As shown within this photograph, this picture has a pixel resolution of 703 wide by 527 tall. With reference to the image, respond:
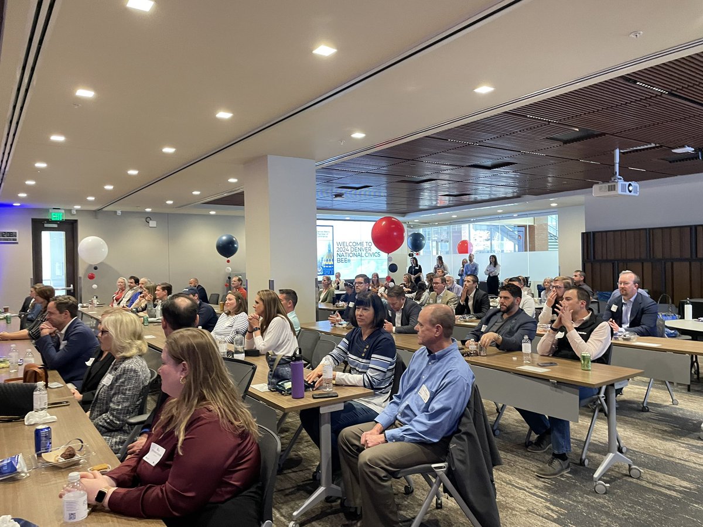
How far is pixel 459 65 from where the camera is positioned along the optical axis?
4.02m

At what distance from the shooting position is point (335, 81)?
4.38m

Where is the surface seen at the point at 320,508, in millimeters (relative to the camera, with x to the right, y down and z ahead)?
(-203, 1621, 3281)

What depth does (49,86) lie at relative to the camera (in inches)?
172

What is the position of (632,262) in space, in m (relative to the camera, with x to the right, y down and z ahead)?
(6.78, -0.04, 11.98)

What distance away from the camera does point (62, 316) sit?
4.22 meters

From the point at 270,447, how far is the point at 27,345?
487 cm

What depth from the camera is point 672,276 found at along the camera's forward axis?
37.3ft

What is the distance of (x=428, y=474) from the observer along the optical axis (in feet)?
9.05

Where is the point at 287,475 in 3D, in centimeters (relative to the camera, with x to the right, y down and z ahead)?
(-48, 161, 379)

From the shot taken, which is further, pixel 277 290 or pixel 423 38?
pixel 277 290

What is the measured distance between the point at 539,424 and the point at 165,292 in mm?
6477

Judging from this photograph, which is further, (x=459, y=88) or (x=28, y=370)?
(x=459, y=88)

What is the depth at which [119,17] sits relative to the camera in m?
3.14

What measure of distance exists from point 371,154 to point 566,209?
1055cm

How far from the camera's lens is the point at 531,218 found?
58.1ft

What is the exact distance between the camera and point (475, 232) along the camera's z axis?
1948 centimetres

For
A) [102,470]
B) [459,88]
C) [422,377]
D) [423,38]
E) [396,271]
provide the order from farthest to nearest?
1. [396,271]
2. [459,88]
3. [423,38]
4. [422,377]
5. [102,470]

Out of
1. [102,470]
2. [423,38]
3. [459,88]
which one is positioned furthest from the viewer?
[459,88]

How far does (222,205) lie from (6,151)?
7.71 metres

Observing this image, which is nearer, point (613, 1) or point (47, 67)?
point (613, 1)

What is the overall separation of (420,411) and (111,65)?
3509 mm

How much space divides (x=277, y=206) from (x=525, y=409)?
4.68m
